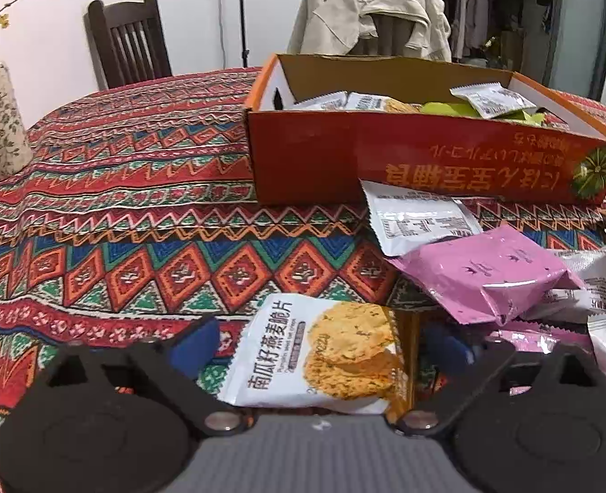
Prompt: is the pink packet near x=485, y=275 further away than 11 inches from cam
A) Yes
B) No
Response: B

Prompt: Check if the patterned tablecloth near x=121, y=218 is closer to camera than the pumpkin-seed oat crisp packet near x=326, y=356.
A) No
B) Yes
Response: A

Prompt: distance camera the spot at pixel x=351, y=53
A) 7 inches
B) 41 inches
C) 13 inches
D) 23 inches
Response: B

